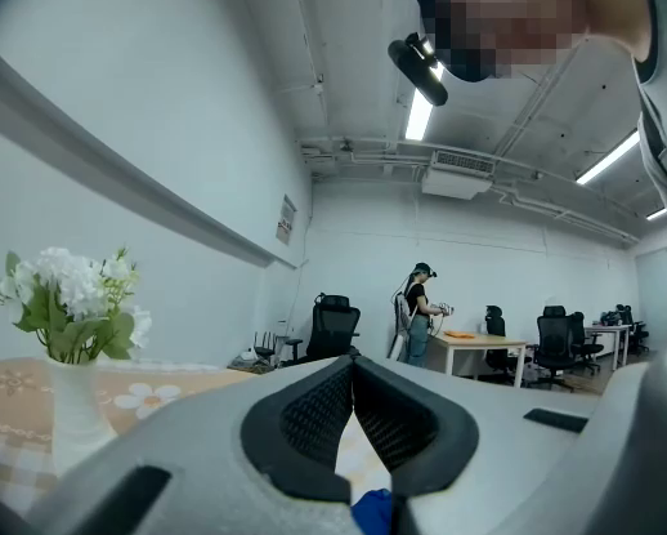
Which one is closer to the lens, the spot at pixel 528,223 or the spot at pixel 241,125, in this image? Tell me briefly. The spot at pixel 241,125, I think.
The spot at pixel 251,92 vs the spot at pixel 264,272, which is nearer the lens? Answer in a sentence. It's the spot at pixel 251,92.
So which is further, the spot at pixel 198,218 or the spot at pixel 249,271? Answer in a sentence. My answer is the spot at pixel 249,271.
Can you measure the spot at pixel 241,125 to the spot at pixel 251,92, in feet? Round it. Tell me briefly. Best guess: 1 ft.
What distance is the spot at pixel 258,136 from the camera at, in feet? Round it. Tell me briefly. 5 ft from the camera.
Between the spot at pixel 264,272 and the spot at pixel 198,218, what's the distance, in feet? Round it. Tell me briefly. Close to 3 ft.
